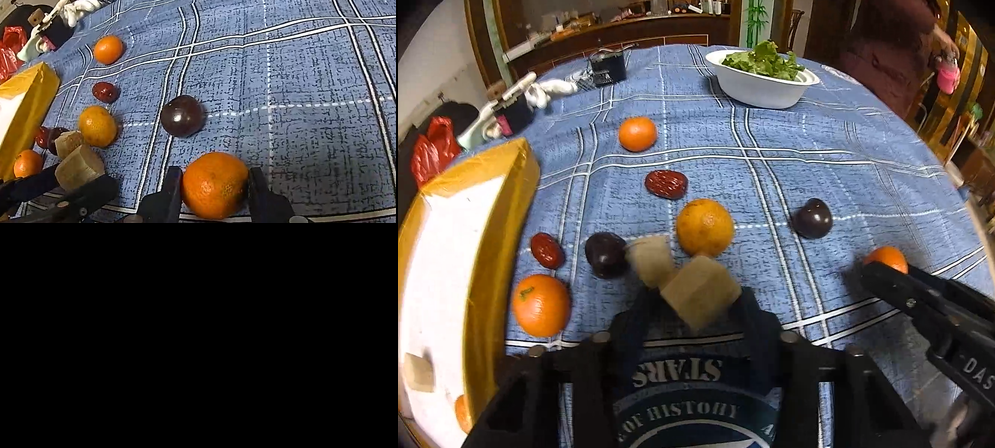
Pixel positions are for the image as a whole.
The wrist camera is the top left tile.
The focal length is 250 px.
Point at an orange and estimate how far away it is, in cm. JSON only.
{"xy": [214, 185], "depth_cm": 10.2}
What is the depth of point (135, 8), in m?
0.348
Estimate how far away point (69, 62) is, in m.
0.337
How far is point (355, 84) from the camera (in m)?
0.143
